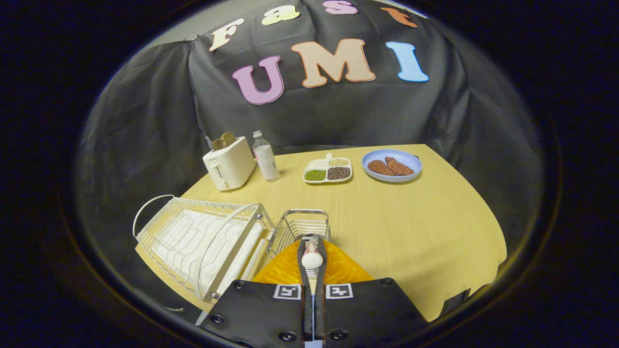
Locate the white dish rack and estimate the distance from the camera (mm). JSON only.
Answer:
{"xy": [203, 241], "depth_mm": 309}

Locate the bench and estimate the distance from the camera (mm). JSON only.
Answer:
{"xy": [411, 222], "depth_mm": 286}

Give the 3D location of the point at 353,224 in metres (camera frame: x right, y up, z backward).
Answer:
(0.088, -0.112, -0.325)

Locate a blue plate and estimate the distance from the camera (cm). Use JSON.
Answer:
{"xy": [391, 165], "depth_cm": 46.4}

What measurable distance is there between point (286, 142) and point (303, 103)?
0.255 m

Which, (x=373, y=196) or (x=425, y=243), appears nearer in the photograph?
(x=425, y=243)

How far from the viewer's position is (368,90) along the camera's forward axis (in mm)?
559

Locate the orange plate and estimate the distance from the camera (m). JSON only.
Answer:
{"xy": [285, 270], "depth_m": 0.089}

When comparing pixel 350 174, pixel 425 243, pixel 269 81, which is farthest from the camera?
pixel 269 81

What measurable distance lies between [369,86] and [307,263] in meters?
0.746

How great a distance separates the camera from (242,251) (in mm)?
272

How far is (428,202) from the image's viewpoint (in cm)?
31.5

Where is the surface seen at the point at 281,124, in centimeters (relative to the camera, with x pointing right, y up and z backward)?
(-15.8, 32.2, -74.2)

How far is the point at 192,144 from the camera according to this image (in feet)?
2.486

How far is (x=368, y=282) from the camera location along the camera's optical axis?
0.217ft

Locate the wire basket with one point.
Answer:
[299,225]

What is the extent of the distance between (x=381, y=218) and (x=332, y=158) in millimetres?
315

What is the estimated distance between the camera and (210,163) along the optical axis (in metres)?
0.455

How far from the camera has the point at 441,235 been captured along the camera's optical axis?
22.8cm

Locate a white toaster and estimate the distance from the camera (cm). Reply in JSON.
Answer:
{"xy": [228, 166], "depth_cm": 47.0}

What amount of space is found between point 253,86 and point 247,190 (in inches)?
24.04

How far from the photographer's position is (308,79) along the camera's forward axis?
584 mm

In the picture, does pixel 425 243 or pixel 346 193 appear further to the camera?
pixel 346 193
